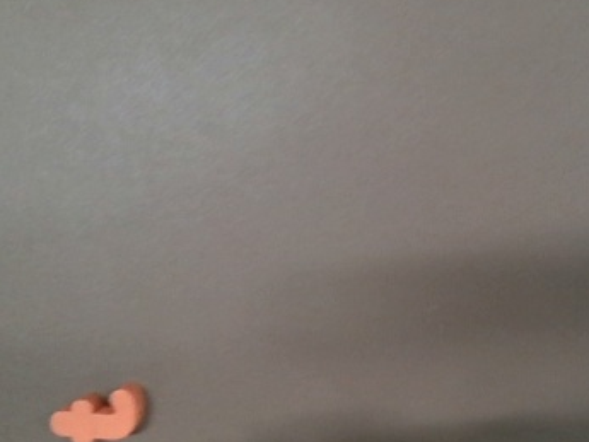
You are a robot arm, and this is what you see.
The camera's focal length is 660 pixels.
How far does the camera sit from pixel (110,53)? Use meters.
approximately 0.224 m
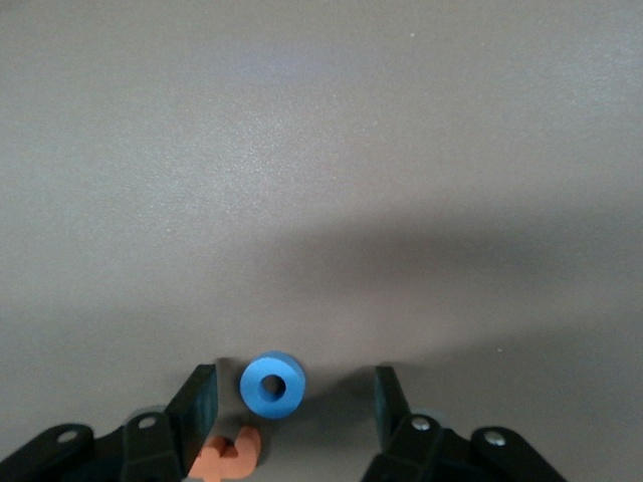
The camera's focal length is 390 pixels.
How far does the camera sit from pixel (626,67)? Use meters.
approximately 0.141 m
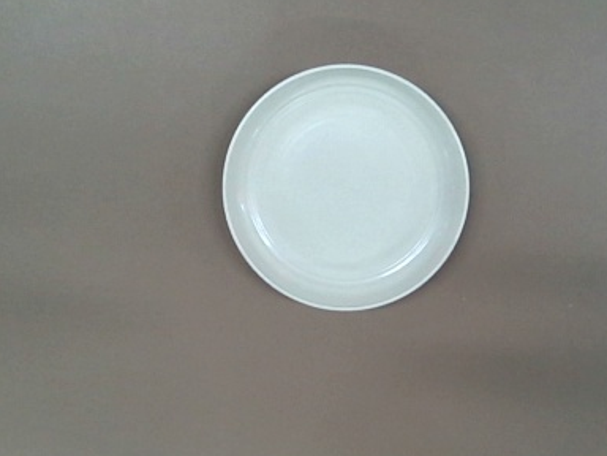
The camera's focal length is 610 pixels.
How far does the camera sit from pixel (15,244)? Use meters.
approximately 0.555 m
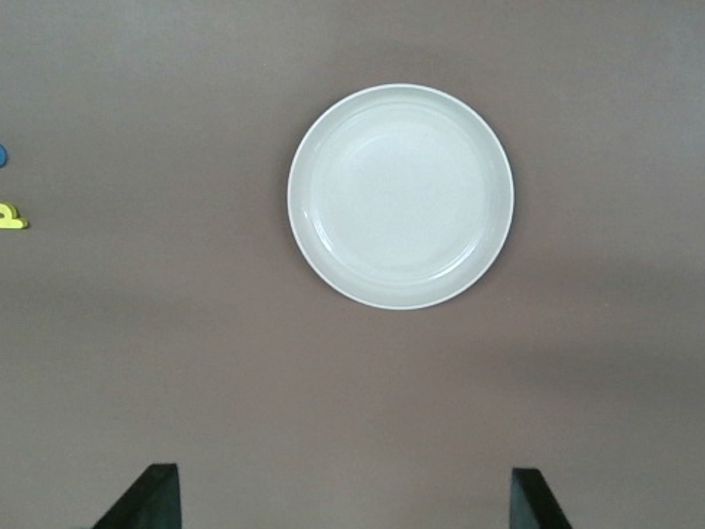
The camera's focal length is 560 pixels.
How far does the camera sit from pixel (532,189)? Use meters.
approximately 0.503 m
